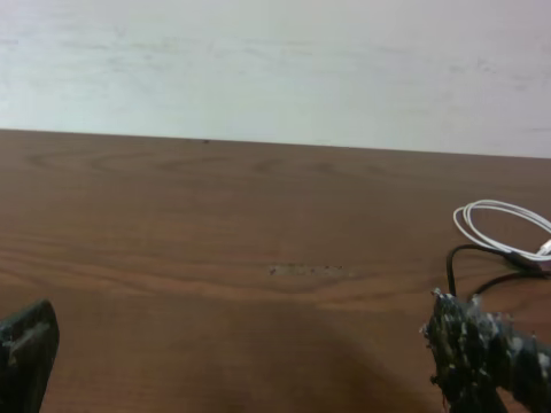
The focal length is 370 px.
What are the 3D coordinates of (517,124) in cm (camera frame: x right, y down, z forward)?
(37.2, -12.8, 61.7)

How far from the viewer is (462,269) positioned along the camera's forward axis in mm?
390

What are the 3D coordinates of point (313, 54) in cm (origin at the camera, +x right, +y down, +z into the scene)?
(5.4, -22.2, 54.9)

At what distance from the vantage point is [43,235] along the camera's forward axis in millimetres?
370

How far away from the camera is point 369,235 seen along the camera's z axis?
0.42m

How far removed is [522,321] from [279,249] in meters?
0.22

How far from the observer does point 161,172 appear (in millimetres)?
507

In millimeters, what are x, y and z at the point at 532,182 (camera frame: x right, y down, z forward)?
(361, -34, 567)

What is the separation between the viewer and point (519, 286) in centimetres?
37.7

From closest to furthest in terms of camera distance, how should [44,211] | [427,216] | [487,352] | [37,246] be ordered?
[487,352]
[37,246]
[44,211]
[427,216]

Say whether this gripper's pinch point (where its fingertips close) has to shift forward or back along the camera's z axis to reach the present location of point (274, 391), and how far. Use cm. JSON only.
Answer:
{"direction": "forward", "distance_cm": 16.4}

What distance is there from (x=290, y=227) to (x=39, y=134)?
18.16 inches

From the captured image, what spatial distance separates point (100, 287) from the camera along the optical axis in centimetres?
31.9

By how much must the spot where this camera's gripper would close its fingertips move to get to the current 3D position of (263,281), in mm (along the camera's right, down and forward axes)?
(-2, 35, 253)

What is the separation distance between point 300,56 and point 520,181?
14.28 inches

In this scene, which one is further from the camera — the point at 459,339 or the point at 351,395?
the point at 351,395

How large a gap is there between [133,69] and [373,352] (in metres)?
0.50

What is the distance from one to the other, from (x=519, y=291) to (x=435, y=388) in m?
0.15

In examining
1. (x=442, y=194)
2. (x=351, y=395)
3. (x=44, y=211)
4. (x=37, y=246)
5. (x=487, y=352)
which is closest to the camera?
(x=487, y=352)

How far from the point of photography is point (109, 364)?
26.0cm

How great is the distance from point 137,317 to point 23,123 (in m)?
0.49

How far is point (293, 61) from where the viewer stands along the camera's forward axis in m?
0.55

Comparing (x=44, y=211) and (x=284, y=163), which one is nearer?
(x=44, y=211)

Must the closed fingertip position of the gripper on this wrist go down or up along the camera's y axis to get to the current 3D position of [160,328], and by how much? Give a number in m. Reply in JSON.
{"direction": "down", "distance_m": 0.064}

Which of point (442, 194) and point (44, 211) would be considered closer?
point (44, 211)

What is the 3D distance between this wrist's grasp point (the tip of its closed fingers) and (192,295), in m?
0.24

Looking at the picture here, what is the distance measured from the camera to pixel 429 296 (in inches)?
13.88
